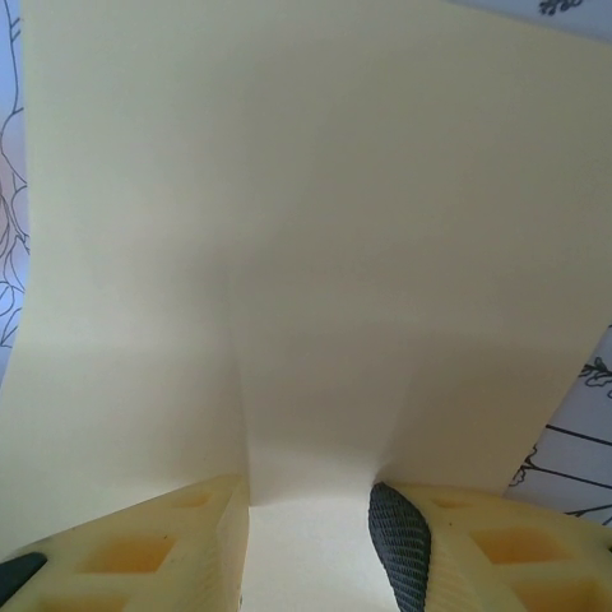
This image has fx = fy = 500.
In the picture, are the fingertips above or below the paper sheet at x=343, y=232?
below
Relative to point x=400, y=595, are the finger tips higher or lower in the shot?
higher
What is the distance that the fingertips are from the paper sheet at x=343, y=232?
5.1 centimeters
